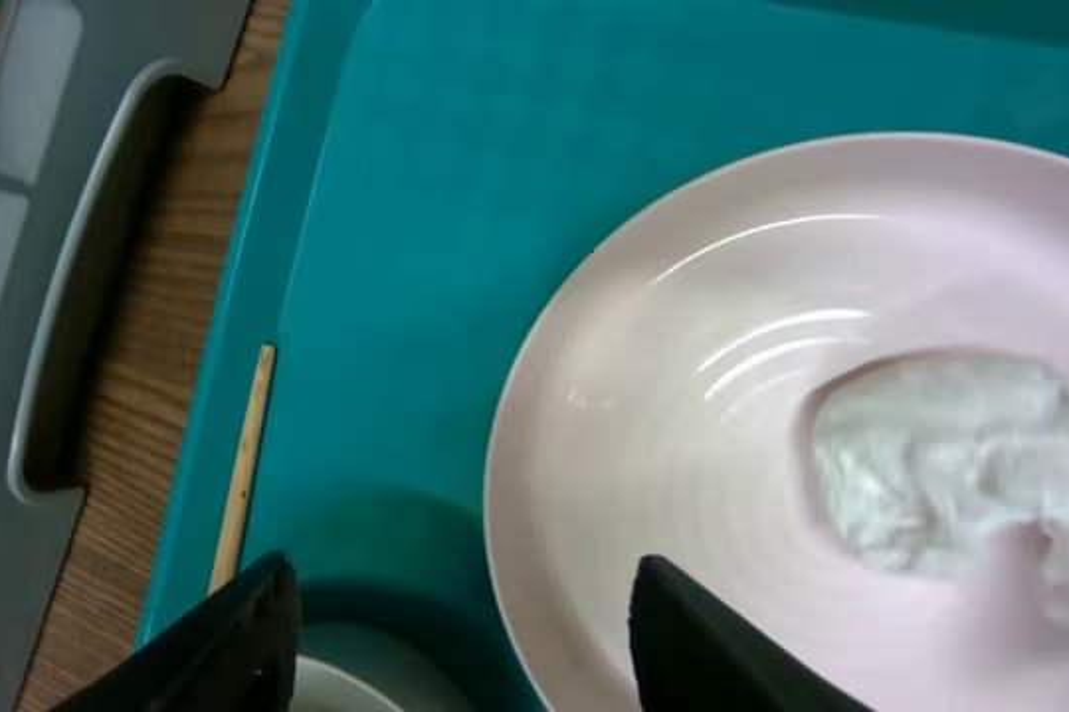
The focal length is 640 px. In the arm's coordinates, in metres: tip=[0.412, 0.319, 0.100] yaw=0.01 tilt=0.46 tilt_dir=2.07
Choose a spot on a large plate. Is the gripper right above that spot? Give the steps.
Large plate: pixel (866, 248)
Where the gripper would land: (535, 469)
Error right in the image ≈ 0.083 m
Error up in the image ≈ 0.060 m
Image right, in the arm's axes = (cos(yaw), sin(yaw)) = (cos(0.01), sin(0.01)) = (1.000, 0.010)
Image up, in the arm's axes = (-sin(yaw), cos(yaw)) = (-0.010, 1.000)
Move = error right * image right + error up * image up = 0.083 * (1.000, 0.010) + 0.060 * (-0.010, 1.000) = (0.082, 0.061) m
New position = tip + move = (0.412, 0.319) + (0.082, 0.061) = (0.494, 0.380) m
Distance to move = sqrt(0.082^2 + 0.061^2) = 0.102 m
Lined up (within 0.02 m)? 0.102 >= 0.02, so no
